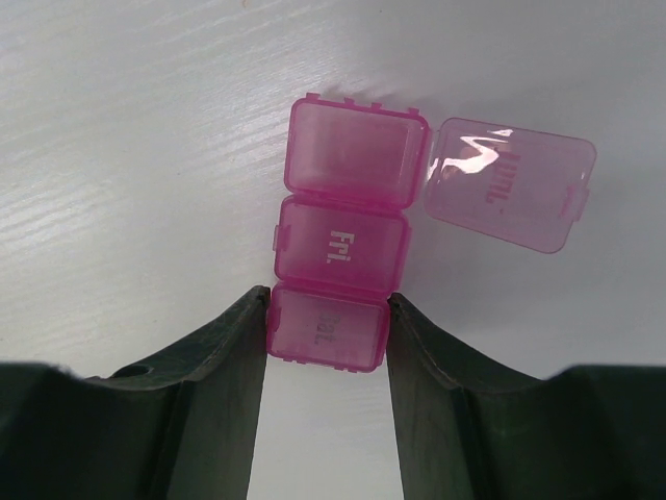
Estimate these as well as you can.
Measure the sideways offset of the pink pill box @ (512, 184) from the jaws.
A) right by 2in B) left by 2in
A

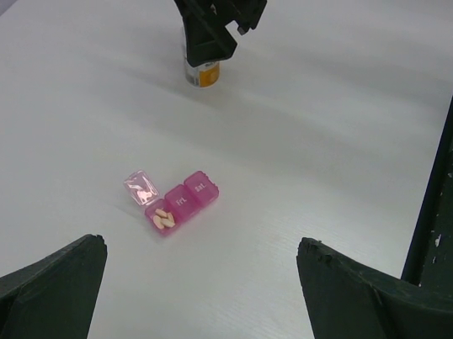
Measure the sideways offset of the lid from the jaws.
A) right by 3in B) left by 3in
B

